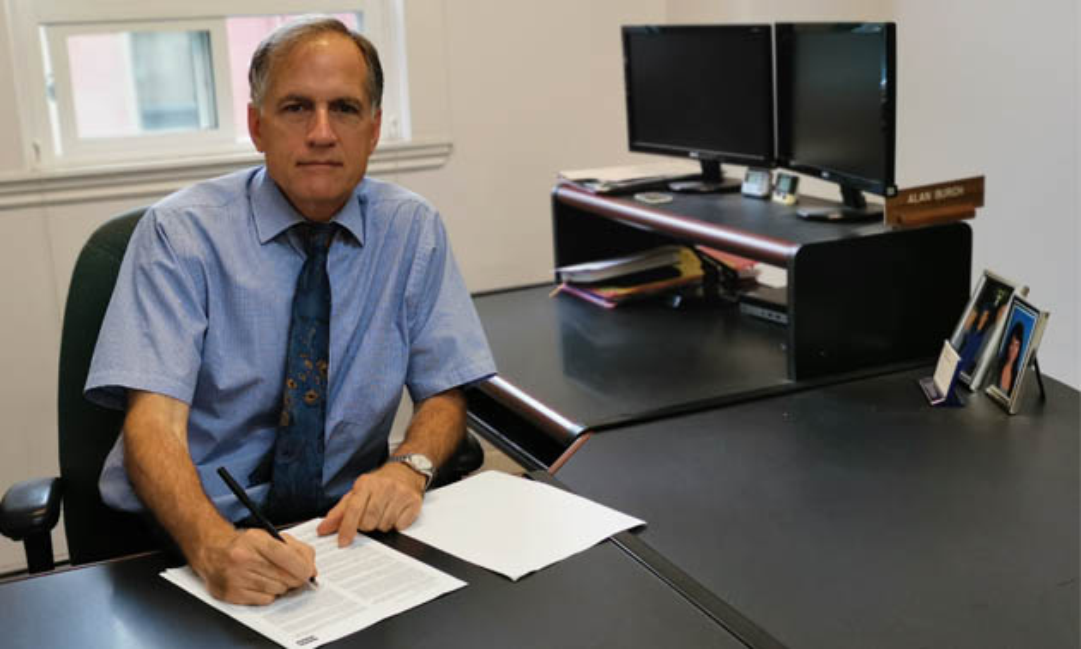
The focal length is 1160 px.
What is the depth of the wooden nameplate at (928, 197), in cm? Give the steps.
Edges: (884, 212), (984, 195)
Actual size ≈ 17.8 cm
Apparent size = sqrt((984 - 884)^2 + (212 - 195)^2) = 101 px
Distance = focal length * actual size / apparent size = 1160 * 17.8 / 101 = 204.4 cm
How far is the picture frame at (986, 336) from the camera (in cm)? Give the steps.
Edges: (1009, 280), (959, 381)
Actual size ≈ 18.7 cm
Apparent size = sqrt((1009 - 959)^2 + (381 - 280)^2) = 113 px
Distance = focal length * actual size / apparent size = 1160 * 18.7 / 113 = 192.0 cm
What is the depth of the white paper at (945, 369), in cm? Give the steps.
Edges: (953, 346), (939, 394)
Actual size ≈ 7.9 cm
Apparent size = sqrt((953 - 939)^2 + (394 - 346)^2) = 50 px
Distance = focal length * actual size / apparent size = 1160 * 7.9 / 50 = 183.3 cm
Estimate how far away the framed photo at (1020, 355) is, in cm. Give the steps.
Edges: (1040, 309), (1007, 412)
Actual size ≈ 16.9 cm
Apparent size = sqrt((1040 - 1007)^2 + (412 - 309)^2) = 108 px
Distance = focal length * actual size / apparent size = 1160 * 16.9 / 108 = 181.5 cm
